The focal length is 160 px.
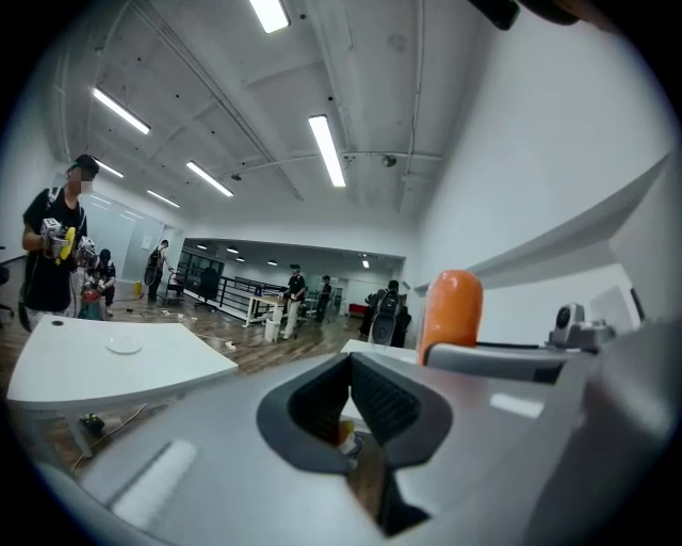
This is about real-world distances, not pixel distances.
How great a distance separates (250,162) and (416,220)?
361.6cm

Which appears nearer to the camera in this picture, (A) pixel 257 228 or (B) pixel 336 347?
(B) pixel 336 347

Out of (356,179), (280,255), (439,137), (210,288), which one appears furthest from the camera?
(280,255)

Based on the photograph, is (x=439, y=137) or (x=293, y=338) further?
(x=293, y=338)

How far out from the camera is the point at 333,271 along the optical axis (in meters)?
4.873

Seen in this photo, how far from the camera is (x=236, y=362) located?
5.458ft

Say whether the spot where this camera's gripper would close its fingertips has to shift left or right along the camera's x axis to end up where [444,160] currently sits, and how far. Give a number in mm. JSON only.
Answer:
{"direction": "right", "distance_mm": 1284}

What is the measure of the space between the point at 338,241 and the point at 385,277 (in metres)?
2.056

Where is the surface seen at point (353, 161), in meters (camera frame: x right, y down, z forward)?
(0.139, -1.764, 2.273)

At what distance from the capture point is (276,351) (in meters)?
2.283

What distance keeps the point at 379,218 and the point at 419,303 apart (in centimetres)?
189.1

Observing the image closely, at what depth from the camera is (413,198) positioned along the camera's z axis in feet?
8.728

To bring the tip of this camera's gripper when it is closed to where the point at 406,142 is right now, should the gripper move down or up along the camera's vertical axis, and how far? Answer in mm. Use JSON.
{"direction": "up", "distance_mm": 1797}

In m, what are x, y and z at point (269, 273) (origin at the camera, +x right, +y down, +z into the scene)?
(-2.403, 0.048, 4.857)

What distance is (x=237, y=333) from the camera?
2537mm

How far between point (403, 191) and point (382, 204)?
0.729 m

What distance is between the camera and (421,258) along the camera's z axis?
2535 millimetres

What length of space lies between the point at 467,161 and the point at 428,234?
1246mm

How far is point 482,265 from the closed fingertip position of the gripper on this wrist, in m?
1.324

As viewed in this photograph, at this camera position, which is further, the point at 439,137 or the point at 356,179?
the point at 356,179

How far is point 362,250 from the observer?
10.533ft

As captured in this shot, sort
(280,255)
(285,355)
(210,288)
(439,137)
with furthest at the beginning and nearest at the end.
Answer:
(280,255) > (210,288) > (285,355) > (439,137)

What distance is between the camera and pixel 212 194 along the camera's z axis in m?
3.629

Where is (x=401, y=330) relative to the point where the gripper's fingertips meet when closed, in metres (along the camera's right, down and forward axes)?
(0.896, 0.874, 2.301)

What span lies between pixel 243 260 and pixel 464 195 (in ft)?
19.191

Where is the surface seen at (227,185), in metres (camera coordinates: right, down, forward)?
(-2.972, -2.216, 3.273)

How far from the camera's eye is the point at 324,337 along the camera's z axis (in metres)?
3.463
